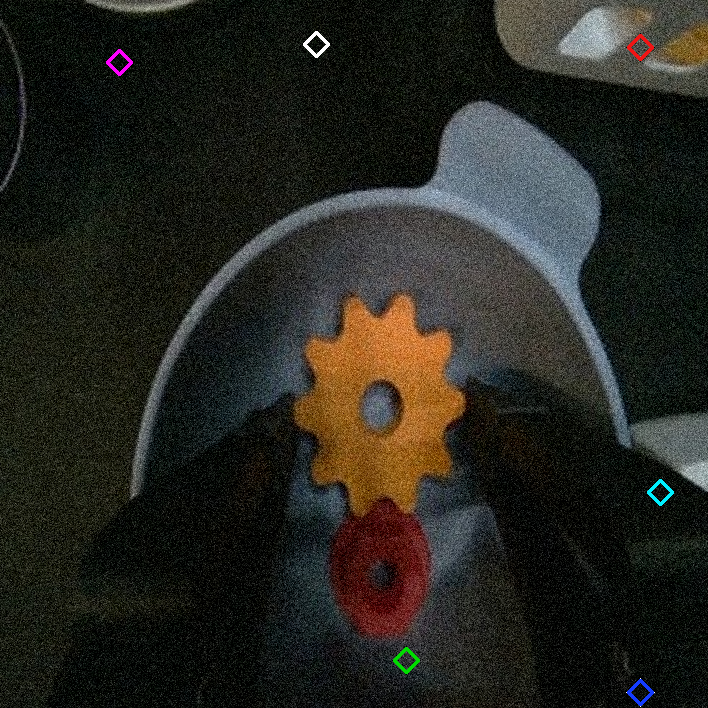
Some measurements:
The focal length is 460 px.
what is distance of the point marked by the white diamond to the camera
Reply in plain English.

0.165 metres.

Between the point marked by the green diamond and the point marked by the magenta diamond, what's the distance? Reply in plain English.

0.191 metres or so.

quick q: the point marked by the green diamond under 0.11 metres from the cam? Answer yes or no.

No

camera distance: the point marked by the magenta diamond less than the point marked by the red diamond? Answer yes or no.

No

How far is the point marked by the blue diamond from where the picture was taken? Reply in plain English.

Somewhere near 0.070 metres.

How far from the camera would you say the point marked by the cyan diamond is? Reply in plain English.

0.079 metres or so.

